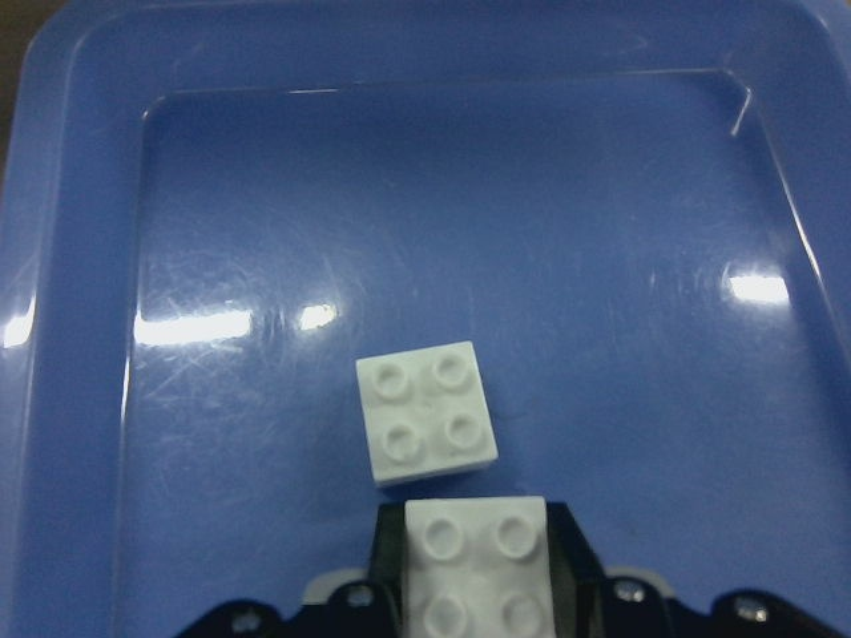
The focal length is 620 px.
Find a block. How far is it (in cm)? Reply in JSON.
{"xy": [427, 419], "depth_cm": 15.8}
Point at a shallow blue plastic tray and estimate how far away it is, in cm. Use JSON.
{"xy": [263, 193], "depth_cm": 20.2}
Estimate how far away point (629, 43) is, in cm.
21.9
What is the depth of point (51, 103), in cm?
18.0
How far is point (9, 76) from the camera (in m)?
0.214
